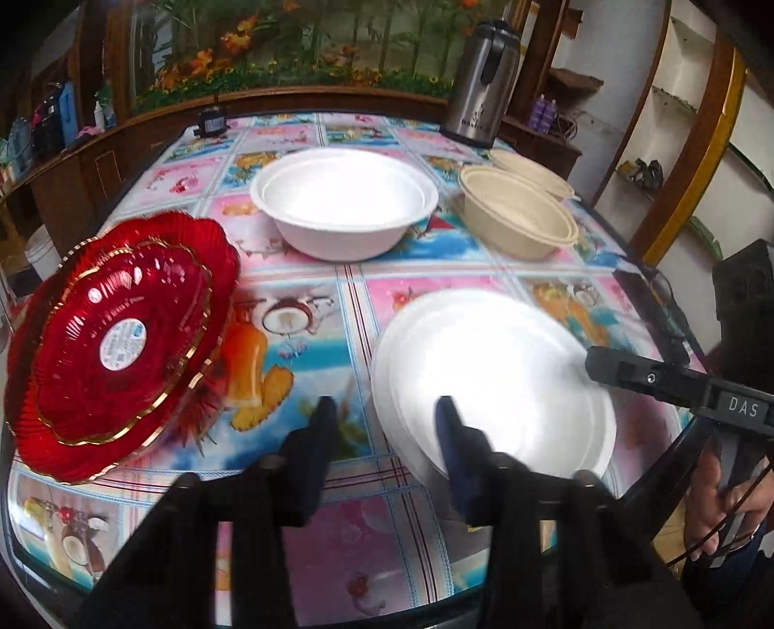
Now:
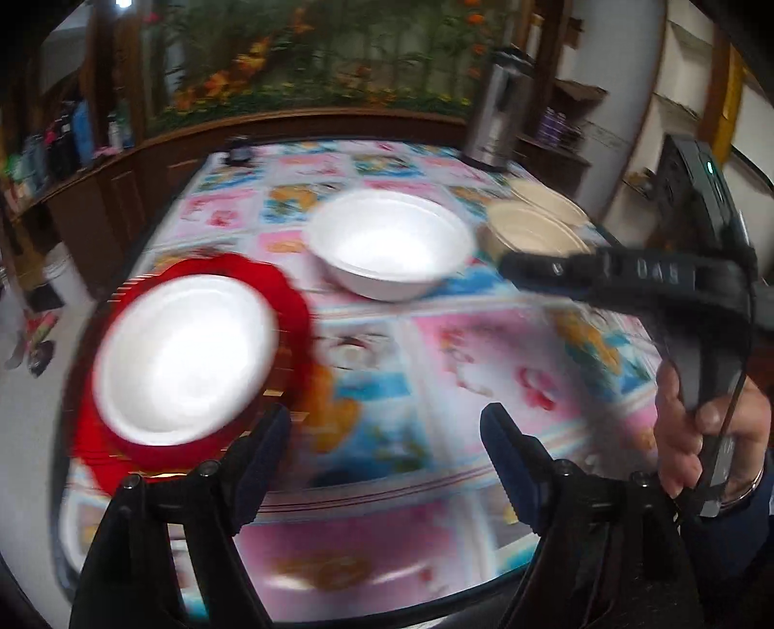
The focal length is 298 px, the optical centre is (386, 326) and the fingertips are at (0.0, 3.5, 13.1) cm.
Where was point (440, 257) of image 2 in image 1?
[398, 212]
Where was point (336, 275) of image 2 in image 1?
[283, 232]
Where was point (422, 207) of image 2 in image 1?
[383, 163]
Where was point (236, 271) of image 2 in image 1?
[172, 228]
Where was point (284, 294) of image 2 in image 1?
[218, 249]
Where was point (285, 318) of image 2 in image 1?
[213, 274]
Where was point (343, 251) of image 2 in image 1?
[292, 206]
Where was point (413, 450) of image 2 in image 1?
[348, 433]
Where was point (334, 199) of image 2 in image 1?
[286, 155]
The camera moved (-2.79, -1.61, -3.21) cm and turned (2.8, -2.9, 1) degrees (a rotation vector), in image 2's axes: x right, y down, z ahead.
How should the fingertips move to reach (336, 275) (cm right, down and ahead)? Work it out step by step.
In image 1: (283, 232)
Lens distortion: too large to triangulate
Depth by eye ≈ 24.1 cm
Right of the camera = (x - centre x) × depth / focal length = (336 - 386) × 24.1 / 298 = -4.0 cm
Down from the camera = (y - centre y) × depth / focal length = (275 - 326) × 24.1 / 298 = -4.1 cm
From the fingertips = (right, down, depth) - fingertips = (-4.0, -4.1, 24.1) - (0.0, 3.5, 13.1) = (-4.0, -7.6, 11.0) cm
Between the fingers? no
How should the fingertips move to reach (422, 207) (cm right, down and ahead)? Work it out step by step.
In image 1: (383, 163)
Lens distortion: significant, but it mostly cancels in the depth
Corrected for the turn = (383, 163) rotated by (-2.8, 2.9, -1) degrees = (395, 181)
Parallax in x = 395 - 422 = -27 px
Pixels from centre = 395 - 386 = 9 px
Depth = (focal length × move right - pixels from centre × move ahead) / parallax = (298 × (-2.79) - 9 × (-3.21)) / (-27) = (-831.42 - (-28.89)) / (-27) = -802.53 / (-27) = 29.7 cm
Right of the camera ≈ 3.8 cm
Down from the camera ≈ -12.6 cm
From the fingertips = (right, down, depth) - fingertips = (3.8, -12.6, 29.7) - (0.0, 3.5, 13.1) = (3.8, -16.1, 16.6) cm
Between the fingers? no
